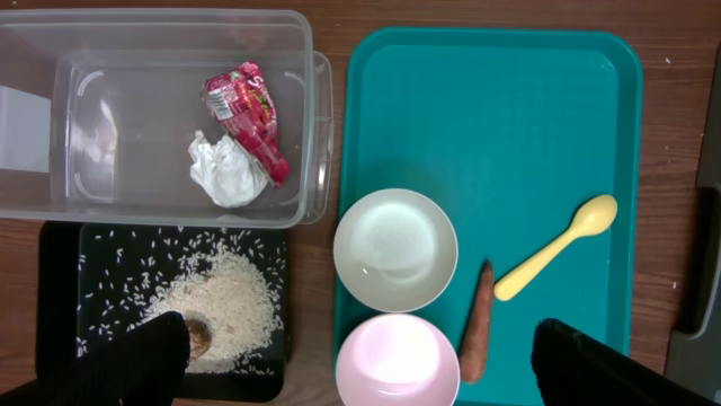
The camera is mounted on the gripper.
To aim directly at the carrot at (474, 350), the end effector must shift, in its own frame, down.
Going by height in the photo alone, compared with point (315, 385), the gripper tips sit higher.
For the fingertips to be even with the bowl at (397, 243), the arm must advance 26.8 cm.
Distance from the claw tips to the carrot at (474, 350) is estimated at 32.3 cm.
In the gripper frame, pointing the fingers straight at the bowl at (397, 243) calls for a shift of 3.8 cm to the right and 14.2 cm down.
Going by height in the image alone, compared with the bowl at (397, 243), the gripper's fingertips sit lower.
